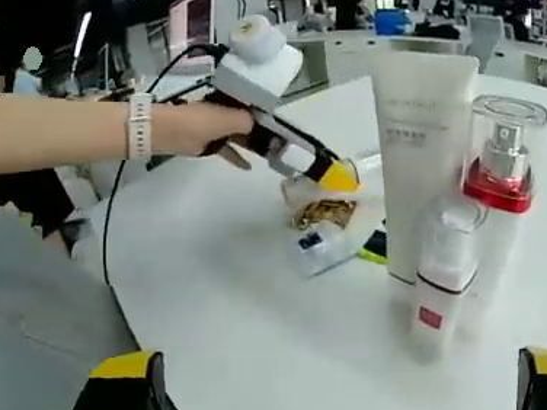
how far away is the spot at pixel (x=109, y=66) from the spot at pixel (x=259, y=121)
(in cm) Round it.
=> The spot at pixel (x=259, y=121) and the spot at pixel (x=109, y=66) sit about 138 centimetres from each other.
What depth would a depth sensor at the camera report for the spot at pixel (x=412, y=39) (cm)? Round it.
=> The scene depth at the spot at pixel (x=412, y=39) is 210 centimetres.
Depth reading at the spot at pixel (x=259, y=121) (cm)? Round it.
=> Measured from the camera, the spot at pixel (x=259, y=121) is 27 centimetres away.
